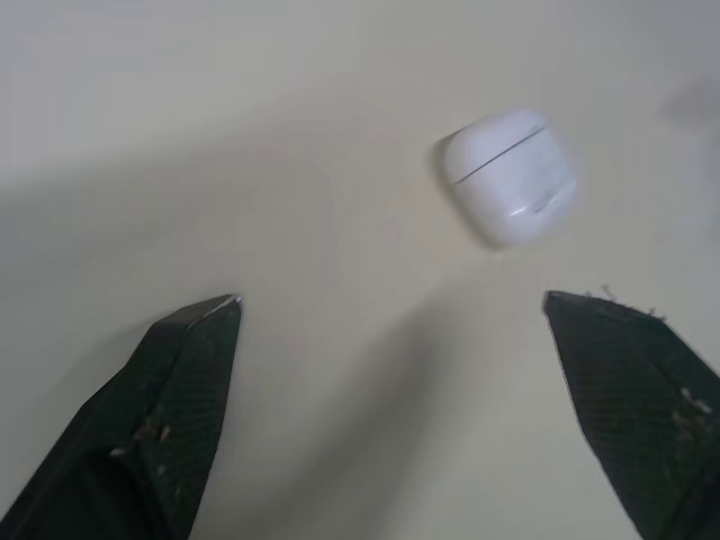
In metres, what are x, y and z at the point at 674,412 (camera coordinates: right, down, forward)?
(0.044, 0.019, 0.060)

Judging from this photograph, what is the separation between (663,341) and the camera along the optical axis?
0.070 meters

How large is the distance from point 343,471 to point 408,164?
0.088m

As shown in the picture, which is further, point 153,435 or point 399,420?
point 399,420

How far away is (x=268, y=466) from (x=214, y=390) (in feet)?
0.071

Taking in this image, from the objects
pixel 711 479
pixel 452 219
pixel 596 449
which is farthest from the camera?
pixel 452 219

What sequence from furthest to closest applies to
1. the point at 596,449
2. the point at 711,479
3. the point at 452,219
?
the point at 452,219 → the point at 596,449 → the point at 711,479

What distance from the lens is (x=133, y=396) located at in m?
0.060

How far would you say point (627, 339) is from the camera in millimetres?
70

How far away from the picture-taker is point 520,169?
0.489 ft

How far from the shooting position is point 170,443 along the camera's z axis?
0.063m

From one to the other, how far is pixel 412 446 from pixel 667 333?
61 mm

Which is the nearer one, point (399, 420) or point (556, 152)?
point (399, 420)

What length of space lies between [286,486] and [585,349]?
6.6 cm

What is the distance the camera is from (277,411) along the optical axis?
9.5cm

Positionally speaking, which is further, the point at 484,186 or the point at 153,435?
the point at 484,186

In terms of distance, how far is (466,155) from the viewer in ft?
0.457

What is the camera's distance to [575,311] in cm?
8.8

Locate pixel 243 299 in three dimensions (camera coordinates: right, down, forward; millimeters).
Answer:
(-27, 6, 99)

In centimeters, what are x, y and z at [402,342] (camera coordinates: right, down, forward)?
(1.0, 1.8, 11.5)

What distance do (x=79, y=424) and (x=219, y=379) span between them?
0.028 meters

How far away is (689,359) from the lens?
0.215 feet
